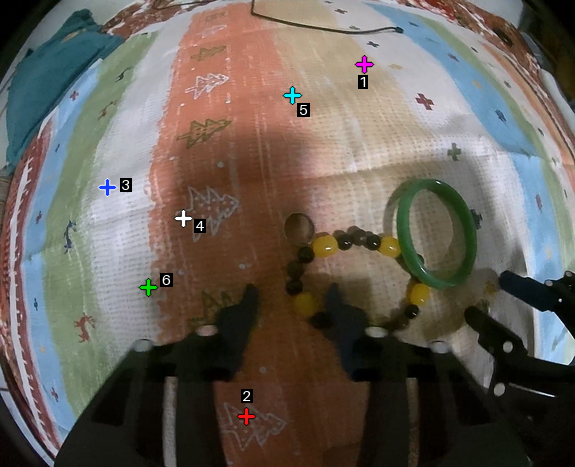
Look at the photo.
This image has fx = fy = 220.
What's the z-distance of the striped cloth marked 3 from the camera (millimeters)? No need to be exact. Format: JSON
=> {"value_mm": 129}
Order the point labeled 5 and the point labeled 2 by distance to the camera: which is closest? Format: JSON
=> {"value": "point labeled 2"}
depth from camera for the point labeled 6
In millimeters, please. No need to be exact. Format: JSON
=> {"value_mm": 115}
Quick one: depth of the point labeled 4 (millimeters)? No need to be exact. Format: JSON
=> {"value_mm": 126}
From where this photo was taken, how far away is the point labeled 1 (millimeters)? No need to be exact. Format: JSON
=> {"value_mm": 160}
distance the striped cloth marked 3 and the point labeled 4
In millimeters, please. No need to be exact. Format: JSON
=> {"value_mm": 86}
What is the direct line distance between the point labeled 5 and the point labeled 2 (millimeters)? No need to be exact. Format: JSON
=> {"value_mm": 224}
